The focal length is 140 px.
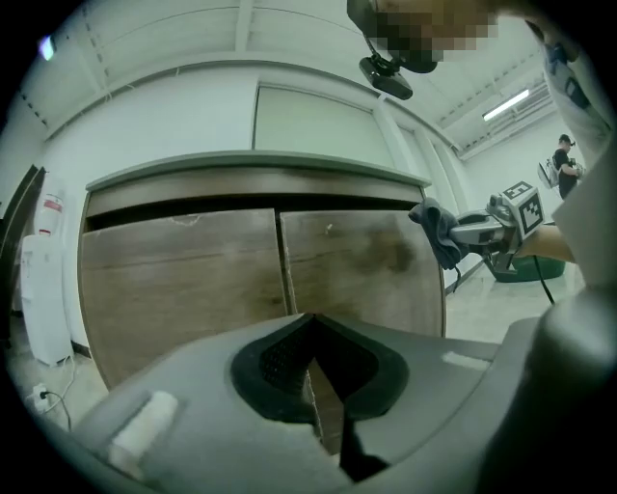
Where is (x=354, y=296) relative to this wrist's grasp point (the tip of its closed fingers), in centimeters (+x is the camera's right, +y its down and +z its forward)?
(6.1, 2.6, 9.7)

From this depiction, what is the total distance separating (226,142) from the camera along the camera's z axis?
71.0 centimetres

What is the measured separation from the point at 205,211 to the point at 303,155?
0.161 meters

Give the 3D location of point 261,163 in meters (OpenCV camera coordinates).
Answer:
(-0.069, -0.119, 0.192)

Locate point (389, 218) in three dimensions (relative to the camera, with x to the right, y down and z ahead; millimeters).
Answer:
(156, -50, 257)

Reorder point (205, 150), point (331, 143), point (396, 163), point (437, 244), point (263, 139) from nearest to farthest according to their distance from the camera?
point (437, 244), point (205, 150), point (263, 139), point (331, 143), point (396, 163)

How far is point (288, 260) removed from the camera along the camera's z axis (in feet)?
0.617

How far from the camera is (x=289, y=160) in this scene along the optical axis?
0.200 meters

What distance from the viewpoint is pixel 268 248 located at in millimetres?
185

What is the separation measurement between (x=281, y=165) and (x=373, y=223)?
0.179 meters

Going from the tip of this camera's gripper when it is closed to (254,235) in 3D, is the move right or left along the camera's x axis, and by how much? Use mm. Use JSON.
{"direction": "left", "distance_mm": 79}

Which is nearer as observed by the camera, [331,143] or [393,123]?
[331,143]

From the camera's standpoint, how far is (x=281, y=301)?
0.586 feet

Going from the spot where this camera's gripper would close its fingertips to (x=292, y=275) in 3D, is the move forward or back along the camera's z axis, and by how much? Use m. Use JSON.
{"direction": "forward", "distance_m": 0.076}

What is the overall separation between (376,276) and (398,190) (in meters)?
0.198

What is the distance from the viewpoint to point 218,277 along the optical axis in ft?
0.525

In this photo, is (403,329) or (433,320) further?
(433,320)

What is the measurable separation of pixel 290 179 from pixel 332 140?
1.343 m

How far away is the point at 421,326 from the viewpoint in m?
0.244

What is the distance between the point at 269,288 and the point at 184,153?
3.306ft

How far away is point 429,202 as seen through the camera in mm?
190

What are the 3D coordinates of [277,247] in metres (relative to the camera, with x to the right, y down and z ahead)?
(-0.042, 0.004, 0.189)

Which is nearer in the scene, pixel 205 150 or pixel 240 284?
pixel 240 284

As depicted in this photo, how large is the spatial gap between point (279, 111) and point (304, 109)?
0.886ft

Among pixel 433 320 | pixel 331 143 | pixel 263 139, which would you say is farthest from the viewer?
pixel 331 143

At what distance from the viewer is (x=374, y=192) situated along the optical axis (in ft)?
0.825

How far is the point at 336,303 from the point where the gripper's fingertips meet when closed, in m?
0.098
